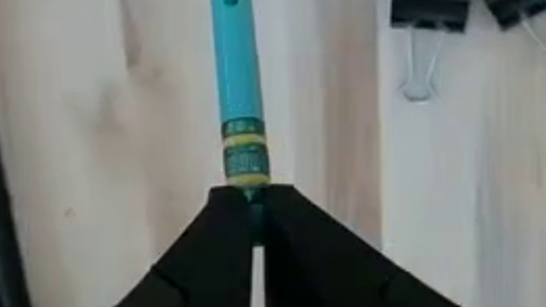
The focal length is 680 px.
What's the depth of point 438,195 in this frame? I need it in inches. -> The depth is 13.4 inches.
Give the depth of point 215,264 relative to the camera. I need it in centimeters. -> I'd say 7.8 centimeters.
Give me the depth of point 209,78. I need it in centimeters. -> 34.6 centimeters from the camera.
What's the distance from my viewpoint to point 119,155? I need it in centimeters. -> Point 119,155 sits about 37.5 centimeters away.
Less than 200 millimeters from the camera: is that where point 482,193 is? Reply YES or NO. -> NO
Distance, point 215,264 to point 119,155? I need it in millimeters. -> roughly 309 millimeters
